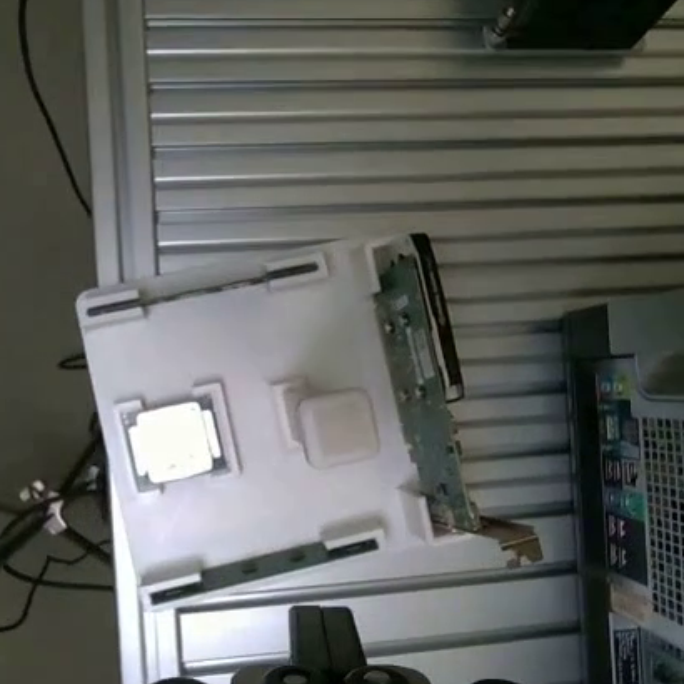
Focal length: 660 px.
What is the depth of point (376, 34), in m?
0.42
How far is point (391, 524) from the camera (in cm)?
40.7
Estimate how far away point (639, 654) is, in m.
0.41
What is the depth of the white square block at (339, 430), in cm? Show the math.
Physical size ≈ 2.8 cm
Edge pixels: (331, 392), (346, 462)
Size in pixels = √((346 - 331)² + (462 - 392)²) = 72 px
Distance from the camera = focal length · physical size / size in pixels = 660 · 2.8 / 72 = 25.7 cm
